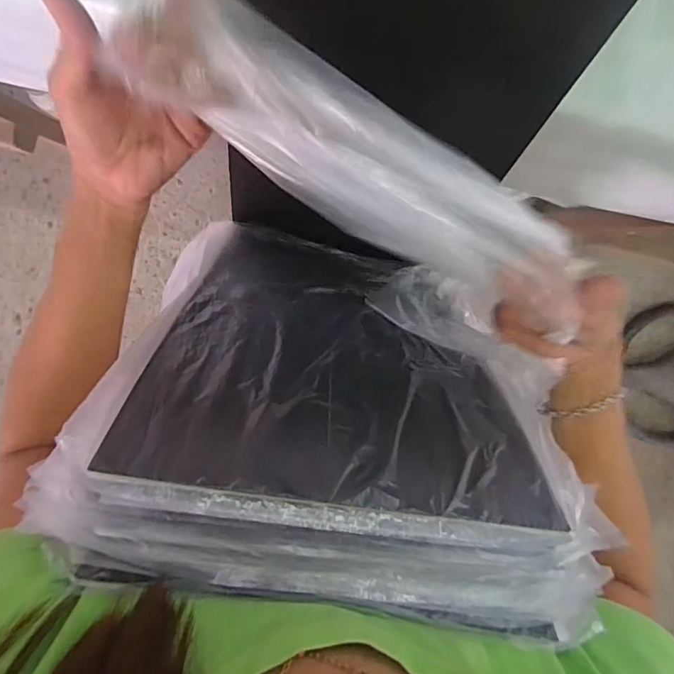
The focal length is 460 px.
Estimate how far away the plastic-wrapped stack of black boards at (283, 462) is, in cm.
38.0
